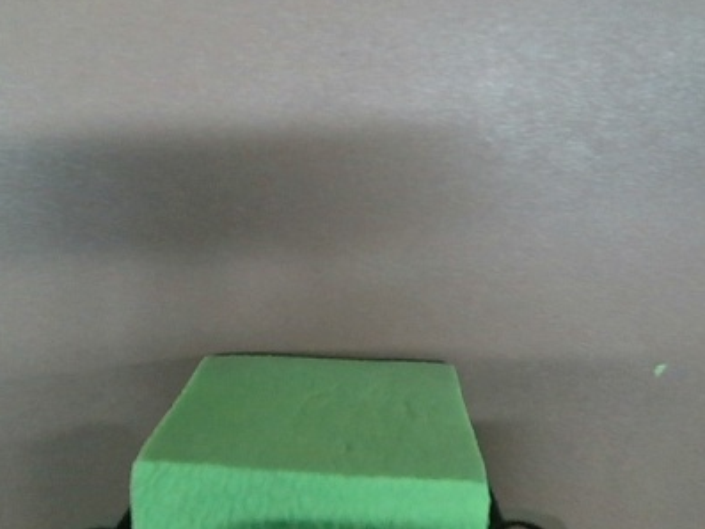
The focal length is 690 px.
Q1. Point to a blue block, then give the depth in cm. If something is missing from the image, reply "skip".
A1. skip

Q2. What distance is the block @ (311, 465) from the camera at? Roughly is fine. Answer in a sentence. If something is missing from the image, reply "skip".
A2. The camera depth at the block @ (311, 465) is 12 cm.

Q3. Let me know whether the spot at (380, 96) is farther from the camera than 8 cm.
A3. yes

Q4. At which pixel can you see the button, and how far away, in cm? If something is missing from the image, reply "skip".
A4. skip

